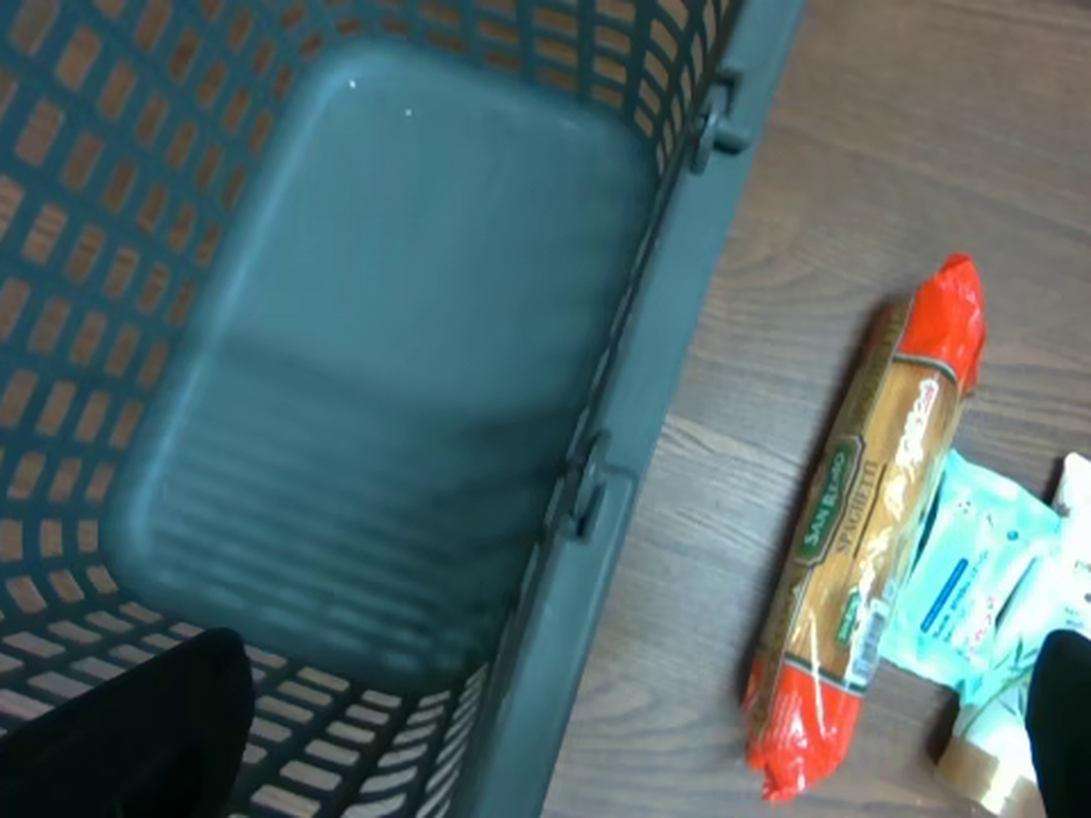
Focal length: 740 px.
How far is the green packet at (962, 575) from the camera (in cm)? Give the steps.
Physical size ~ 12.6 cm
Edge pixels: (914, 673), (1011, 480)
Size in pixels = sqrt((1011 - 914)**2 + (673 - 480)**2) = 216 px
Distance from the camera = focal length * physical size / size in pixels = 740 * 12.6 / 216 = 43.2 cm
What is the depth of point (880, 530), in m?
0.394
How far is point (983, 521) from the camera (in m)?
0.425
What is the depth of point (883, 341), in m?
0.424
